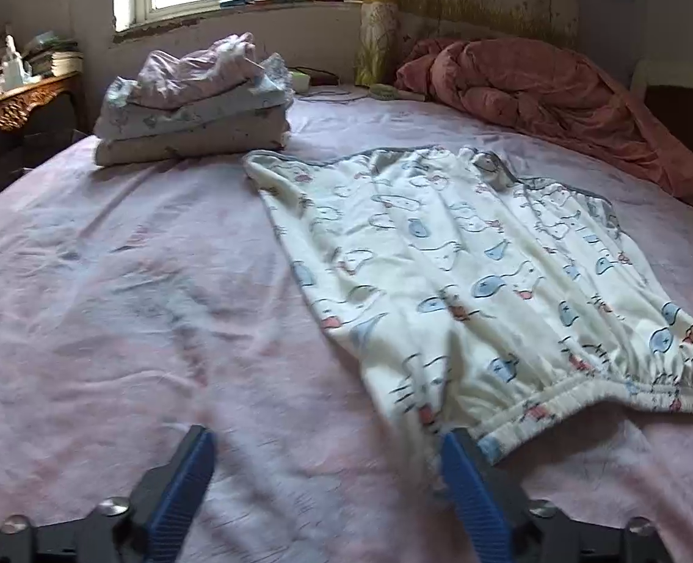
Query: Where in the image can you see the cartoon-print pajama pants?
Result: <499, 286>
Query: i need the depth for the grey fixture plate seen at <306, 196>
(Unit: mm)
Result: not visible
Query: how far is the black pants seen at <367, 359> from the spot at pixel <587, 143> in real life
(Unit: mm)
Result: not in this picture
